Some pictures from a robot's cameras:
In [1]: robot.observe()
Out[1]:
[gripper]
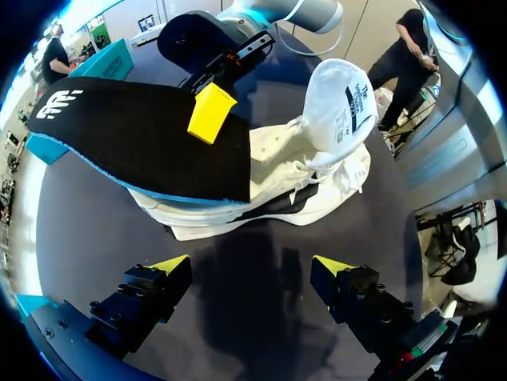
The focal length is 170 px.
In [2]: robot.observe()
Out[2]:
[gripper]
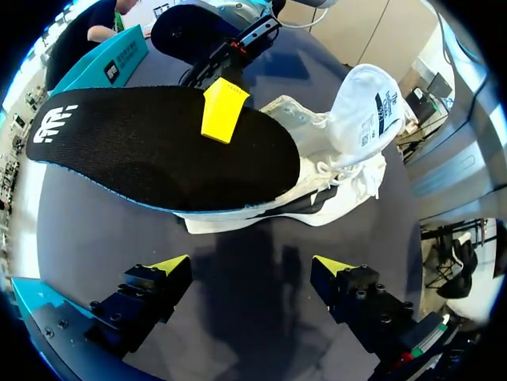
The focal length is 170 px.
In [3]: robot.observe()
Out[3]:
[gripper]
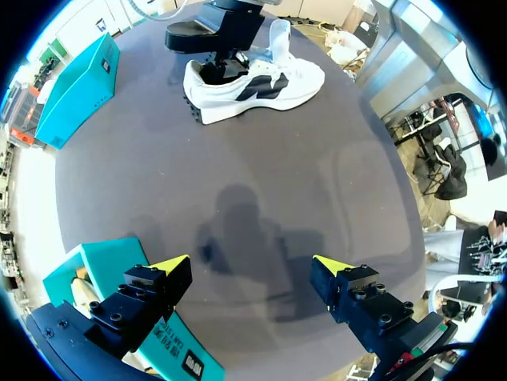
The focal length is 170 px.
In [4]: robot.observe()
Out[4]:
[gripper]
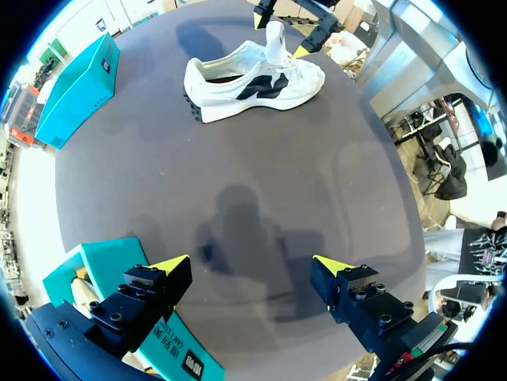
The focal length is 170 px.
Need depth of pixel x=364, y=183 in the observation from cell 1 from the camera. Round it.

0.24 m.

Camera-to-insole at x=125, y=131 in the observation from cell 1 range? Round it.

0.07 m.

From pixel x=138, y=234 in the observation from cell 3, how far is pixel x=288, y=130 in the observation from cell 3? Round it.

0.35 m.

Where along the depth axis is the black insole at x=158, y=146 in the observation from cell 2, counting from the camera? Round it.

0.08 m.

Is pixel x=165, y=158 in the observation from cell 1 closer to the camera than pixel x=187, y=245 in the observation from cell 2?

Yes.

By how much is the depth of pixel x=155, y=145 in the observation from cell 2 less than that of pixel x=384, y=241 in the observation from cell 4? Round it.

0.21 m.

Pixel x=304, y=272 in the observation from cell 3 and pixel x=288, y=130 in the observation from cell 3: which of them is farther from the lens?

Pixel x=288, y=130 in the observation from cell 3.

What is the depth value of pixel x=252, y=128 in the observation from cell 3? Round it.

0.30 m.

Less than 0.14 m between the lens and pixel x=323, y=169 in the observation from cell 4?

No.

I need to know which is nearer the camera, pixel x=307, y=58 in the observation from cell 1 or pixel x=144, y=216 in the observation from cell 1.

Pixel x=144, y=216 in the observation from cell 1.

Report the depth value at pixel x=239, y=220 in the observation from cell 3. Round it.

0.28 m.

